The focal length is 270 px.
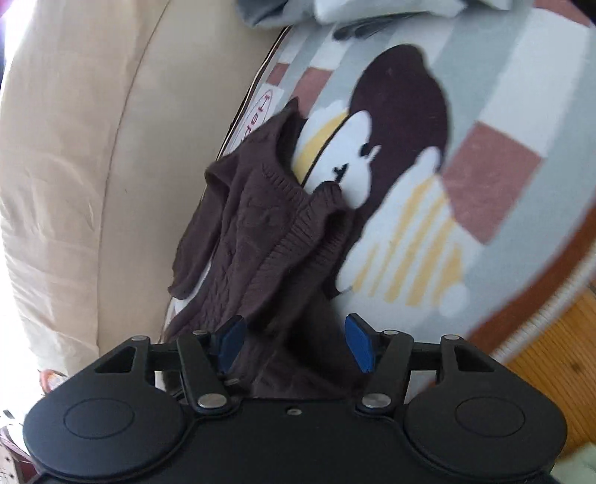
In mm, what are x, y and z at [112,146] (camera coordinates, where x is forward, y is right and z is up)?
(436, -348, 214)

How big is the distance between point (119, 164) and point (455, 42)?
57.4 centimetres

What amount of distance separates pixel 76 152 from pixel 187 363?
1.855ft

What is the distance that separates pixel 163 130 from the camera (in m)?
0.464

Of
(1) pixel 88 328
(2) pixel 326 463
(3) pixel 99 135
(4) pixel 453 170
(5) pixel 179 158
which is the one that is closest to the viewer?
(2) pixel 326 463

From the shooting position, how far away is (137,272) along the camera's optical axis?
2.118ft

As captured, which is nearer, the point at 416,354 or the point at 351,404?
the point at 351,404

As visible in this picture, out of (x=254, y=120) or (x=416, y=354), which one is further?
(x=254, y=120)

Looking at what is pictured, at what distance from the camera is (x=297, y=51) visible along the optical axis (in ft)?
1.152

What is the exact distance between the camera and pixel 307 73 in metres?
0.318

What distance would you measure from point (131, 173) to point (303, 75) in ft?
1.272

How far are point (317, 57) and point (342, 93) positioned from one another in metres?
0.109

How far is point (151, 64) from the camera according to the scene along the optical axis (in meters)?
0.370

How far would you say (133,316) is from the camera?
726 millimetres

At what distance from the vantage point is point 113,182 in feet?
1.584

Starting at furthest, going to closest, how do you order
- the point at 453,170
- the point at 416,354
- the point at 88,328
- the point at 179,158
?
1. the point at 88,328
2. the point at 179,158
3. the point at 453,170
4. the point at 416,354

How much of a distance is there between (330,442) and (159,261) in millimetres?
696

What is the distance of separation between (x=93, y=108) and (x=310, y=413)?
57.8 cm

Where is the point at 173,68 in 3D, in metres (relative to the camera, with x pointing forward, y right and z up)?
(0.392, -0.213, 0.341)

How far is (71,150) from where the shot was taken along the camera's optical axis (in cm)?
39.6

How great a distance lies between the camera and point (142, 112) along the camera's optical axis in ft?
1.388

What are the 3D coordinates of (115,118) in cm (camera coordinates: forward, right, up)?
(40.5, -33.0, 25.9)

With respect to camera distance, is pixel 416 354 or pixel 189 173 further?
pixel 189 173
